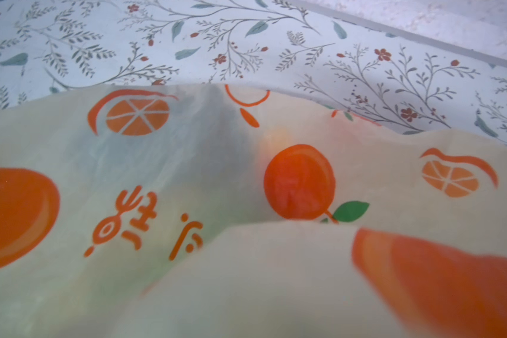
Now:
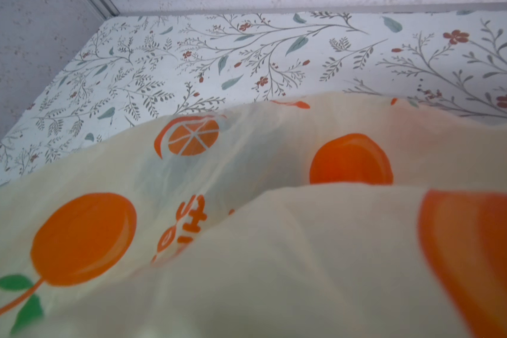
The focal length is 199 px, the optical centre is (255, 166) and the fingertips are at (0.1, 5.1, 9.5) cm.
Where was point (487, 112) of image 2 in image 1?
[394, 120]
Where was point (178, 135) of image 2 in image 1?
[119, 111]
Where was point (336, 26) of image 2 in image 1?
[294, 19]
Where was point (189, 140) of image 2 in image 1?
[133, 119]
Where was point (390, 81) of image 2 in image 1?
[332, 82]
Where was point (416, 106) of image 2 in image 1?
[350, 119]
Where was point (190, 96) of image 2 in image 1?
[136, 60]
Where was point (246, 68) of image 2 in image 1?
[204, 41]
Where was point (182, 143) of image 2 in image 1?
[123, 121]
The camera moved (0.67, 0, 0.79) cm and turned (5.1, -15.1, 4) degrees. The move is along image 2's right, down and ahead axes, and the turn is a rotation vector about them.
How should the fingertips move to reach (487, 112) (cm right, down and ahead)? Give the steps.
Same point in image 1: (394, 120)
Lens distortion: small
Without the rotation = (394, 120) rotated by (-5.1, 15.1, -4) degrees = (483, 115)
Parallax in x = 483 - 487 = -4 px, too small to triangulate
Depth: about 15.4 cm
Right of the camera: about 18.0 cm
Down from the camera: about -3.9 cm
Offset = (right, down, depth) - fingertips = (18.0, -3.9, 15.4) - (0.1, 5.1, 9.5) = (17.9, -9.0, 5.9) cm
If I closed now, would that point be between the fingertips? no
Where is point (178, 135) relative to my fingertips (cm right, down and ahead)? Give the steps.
Same point in image 1: (119, 111)
Lens distortion: small
Without the rotation = (119, 111) rotated by (-5.1, 15.1, -4) degrees = (185, 142)
Parallax in x = 185 - 178 = 7 px, too small to triangulate
Depth: about 14.6 cm
Right of the camera: about -5.6 cm
Down from the camera: about -2.1 cm
Offset = (right, down, depth) - fingertips = (-5.6, -2.1, 14.6) - (0.1, 5.1, 9.5) = (-5.7, -7.2, 5.1) cm
If I closed now, would that point be between the fingertips? no
